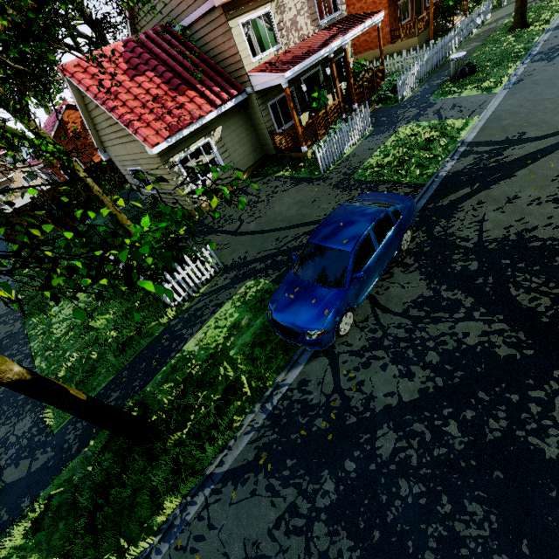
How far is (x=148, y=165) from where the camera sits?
40.8ft

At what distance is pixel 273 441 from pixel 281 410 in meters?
0.54

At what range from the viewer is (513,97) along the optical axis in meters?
10.6

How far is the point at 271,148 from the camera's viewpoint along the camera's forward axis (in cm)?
1396

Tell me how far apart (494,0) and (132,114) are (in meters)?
31.0

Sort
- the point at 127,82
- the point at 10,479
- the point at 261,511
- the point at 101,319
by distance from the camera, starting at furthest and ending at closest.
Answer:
1. the point at 127,82
2. the point at 101,319
3. the point at 10,479
4. the point at 261,511

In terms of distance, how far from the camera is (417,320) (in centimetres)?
552

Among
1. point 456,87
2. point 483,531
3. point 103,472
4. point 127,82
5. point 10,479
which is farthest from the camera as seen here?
point 456,87

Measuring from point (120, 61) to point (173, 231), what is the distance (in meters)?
6.96

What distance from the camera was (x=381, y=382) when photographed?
4941 millimetres

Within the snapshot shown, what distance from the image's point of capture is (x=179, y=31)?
9867mm

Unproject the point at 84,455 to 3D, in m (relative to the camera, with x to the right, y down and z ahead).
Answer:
(-4.22, 3.80, 6.04)

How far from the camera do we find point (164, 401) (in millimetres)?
6285

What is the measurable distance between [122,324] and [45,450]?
3413mm

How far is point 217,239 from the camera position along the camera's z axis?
416 inches

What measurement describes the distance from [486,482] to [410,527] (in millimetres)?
1137

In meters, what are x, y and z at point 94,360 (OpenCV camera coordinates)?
(-5.31, 2.32, 8.03)

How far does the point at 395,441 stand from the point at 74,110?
3666 centimetres

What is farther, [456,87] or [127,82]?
[456,87]

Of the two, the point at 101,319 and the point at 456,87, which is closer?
the point at 101,319

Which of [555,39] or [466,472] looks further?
[555,39]

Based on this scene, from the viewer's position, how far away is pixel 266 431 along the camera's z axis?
16.6ft

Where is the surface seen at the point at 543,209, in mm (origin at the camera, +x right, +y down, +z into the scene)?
(5986, -1593, 6332)
